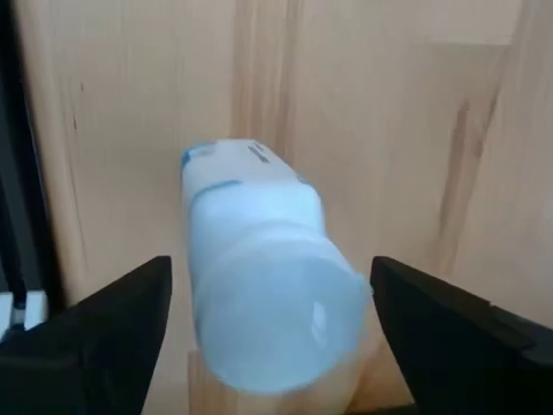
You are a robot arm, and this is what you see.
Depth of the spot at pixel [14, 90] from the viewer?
about 12.4 cm
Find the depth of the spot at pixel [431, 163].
about 17.5 cm
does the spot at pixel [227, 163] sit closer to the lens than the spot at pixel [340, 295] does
no
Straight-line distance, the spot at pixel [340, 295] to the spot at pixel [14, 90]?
about 12.9 cm
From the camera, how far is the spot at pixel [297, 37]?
about 14.0 cm
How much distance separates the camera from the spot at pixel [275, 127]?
about 15.1 cm
